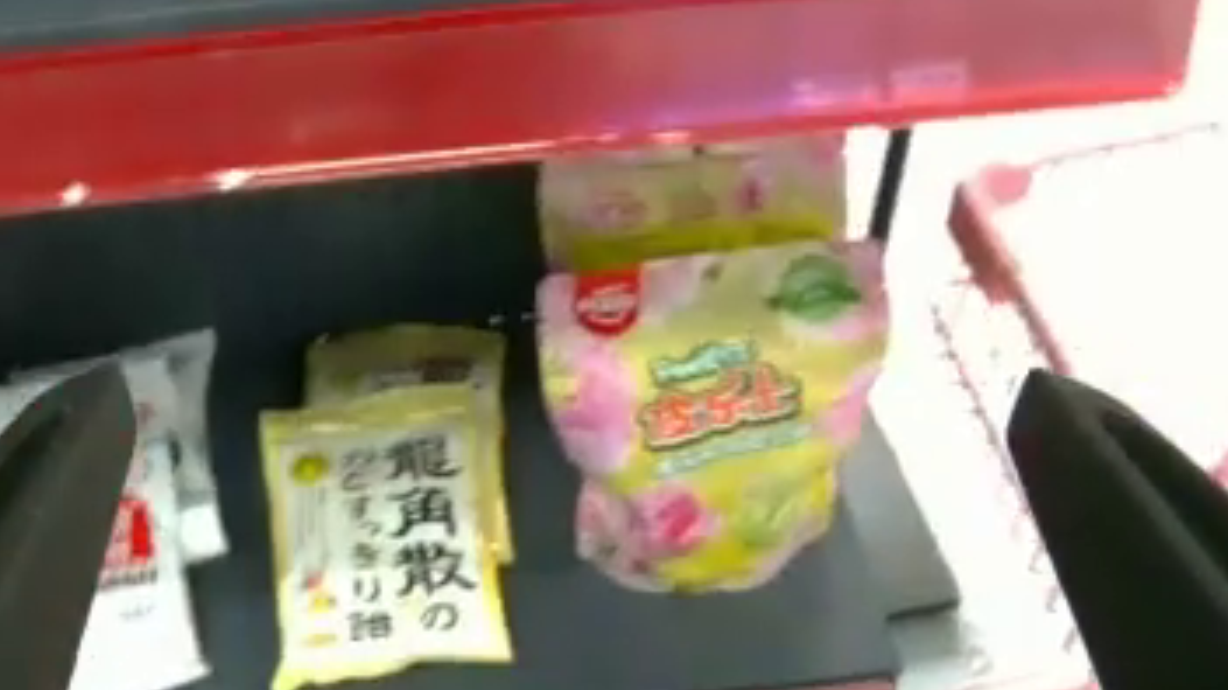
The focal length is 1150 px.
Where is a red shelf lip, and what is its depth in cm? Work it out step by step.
Location: (29, 131)
Opposite edges: (279, 29), (293, 179)
Size in pixels = √((293 - 279)² + (179 - 29)²) = 151 px
True size ≈ 3.8 cm
Depth = focal length · true size / size in pixels = 1150 · 3.8 / 151 = 28.9 cm
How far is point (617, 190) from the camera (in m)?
0.614
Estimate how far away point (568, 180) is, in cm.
61.2
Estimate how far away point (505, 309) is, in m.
0.782
